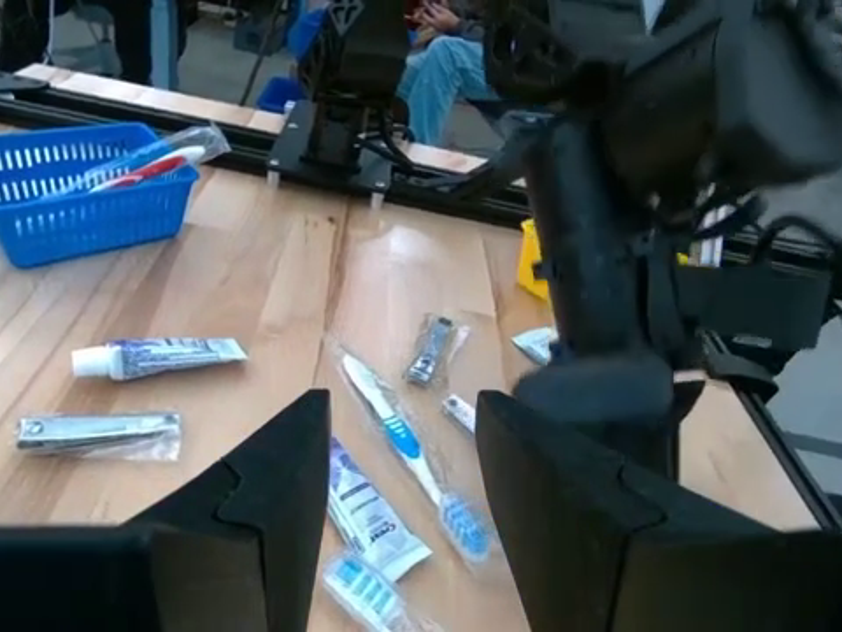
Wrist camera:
Estimate the vertical offset, in the gripper's own frame, from the end-effector axis to the blue-bristled toothbrush seen at (402, 448). Reply in plain English.
=> That's 13.1 centimeters down, gripper frame.
How far is the blue-bristled toothbrush seen at (402, 448) from where the picture was taken? Reply in plain English.
=> 33.8 centimeters from the camera.
